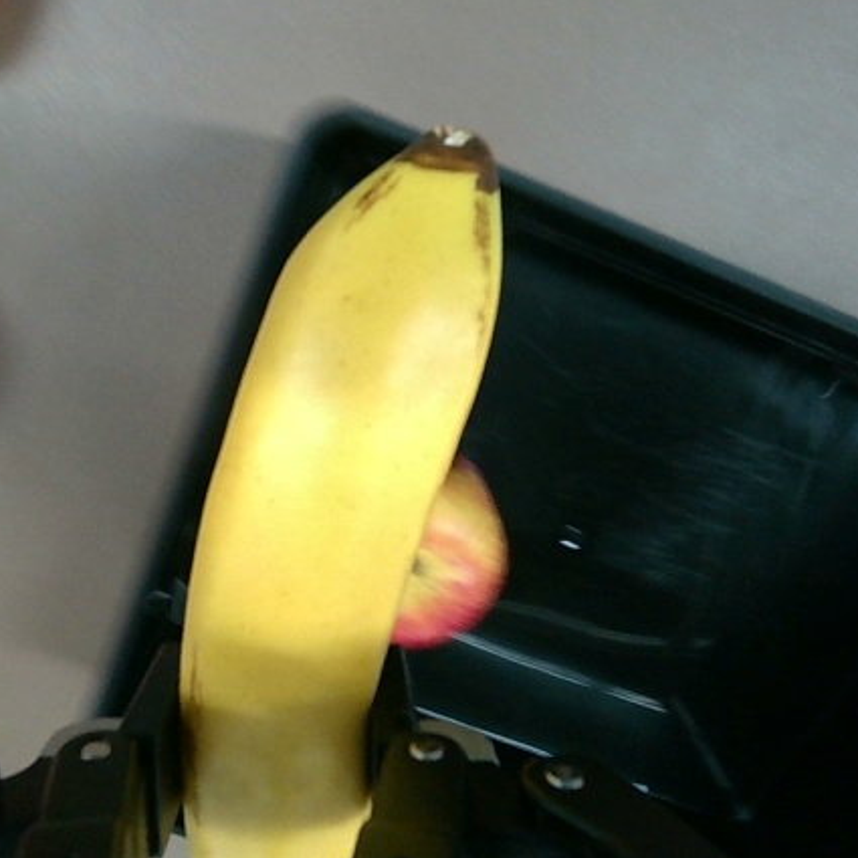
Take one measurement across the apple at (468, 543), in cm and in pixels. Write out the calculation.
Physical size: about 6.1 cm
Edge pixels: (435, 645), (488, 486)
Apparent size = sqrt((488 - 435)^2 + (645 - 486)^2) = 168 px
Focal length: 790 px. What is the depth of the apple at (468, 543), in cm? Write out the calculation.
Depth = focal length * physical size / apparent size = 790 * 6.1 / 168 = 28.7 cm
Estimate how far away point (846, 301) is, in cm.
30.2
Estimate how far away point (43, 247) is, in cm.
31.1
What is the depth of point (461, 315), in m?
0.116
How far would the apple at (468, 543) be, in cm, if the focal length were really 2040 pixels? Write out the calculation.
Depth = focal length * physical size / apparent size = 2040 * 6.1 / 168 = 74.1 cm
